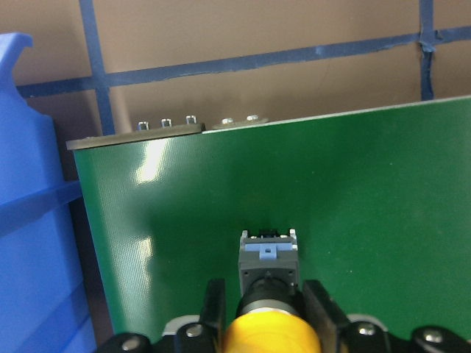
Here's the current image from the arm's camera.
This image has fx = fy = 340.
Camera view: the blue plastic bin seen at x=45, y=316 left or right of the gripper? left
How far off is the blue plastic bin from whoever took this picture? roughly 22.3 cm
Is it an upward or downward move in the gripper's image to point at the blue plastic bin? down
